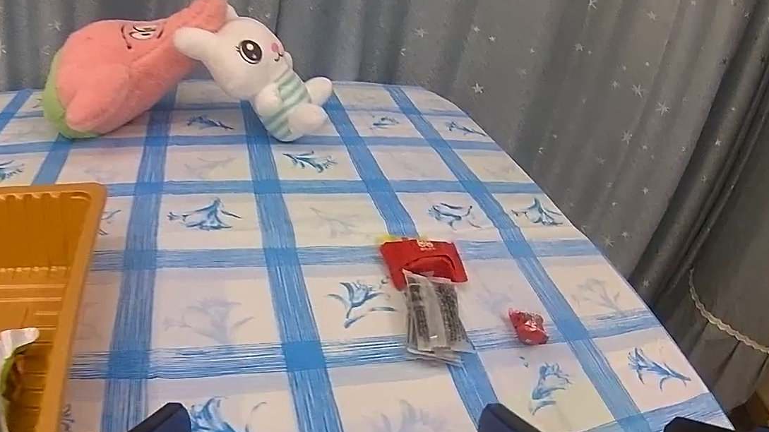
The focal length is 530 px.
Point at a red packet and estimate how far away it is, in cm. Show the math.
Location: (424, 258)
Edges: (384, 266), (460, 257)
Apparent span = √((460 - 384)² + (266 - 257)²) = 77 px
Physical span ≈ 6.5 cm
Depth = focal length · physical span / apparent span = 530 · 6.5 / 77 = 44.7 cm
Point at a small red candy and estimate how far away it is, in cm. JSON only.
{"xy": [527, 326], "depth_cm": 38.8}
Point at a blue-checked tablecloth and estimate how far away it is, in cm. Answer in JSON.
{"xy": [278, 274], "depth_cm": 42.0}
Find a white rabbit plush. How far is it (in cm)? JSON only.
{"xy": [265, 70], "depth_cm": 53.1}
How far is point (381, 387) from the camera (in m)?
0.347
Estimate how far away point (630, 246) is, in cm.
117.5
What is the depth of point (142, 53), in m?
0.518
